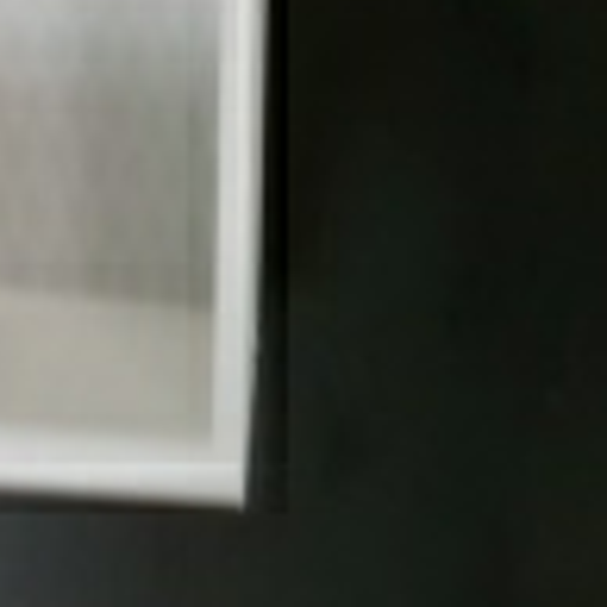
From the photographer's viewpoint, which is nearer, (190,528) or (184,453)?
(184,453)

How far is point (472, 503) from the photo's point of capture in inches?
7.78

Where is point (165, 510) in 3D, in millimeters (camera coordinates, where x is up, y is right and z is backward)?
(-23, -26, -198)

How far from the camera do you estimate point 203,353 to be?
0.181 m

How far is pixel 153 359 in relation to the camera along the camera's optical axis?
178mm

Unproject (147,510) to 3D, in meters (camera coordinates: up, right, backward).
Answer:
(-0.022, -0.030, -0.197)

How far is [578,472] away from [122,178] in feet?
0.311

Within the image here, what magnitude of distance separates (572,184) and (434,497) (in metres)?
0.045

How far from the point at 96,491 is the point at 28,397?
0.039 meters

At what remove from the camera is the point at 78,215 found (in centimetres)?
18.8

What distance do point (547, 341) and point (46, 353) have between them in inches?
3.64

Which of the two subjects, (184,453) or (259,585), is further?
(259,585)

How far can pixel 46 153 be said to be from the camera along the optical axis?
7.34 inches

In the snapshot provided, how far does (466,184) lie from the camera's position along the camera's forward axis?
0.187 m

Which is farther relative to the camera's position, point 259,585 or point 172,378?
point 259,585

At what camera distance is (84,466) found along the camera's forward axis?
150mm

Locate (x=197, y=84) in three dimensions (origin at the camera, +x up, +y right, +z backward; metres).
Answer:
(0.022, -0.019, -0.184)

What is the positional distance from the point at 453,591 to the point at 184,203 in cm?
6.9

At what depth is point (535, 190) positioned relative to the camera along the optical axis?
18.8 centimetres

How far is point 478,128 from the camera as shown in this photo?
0.186 meters
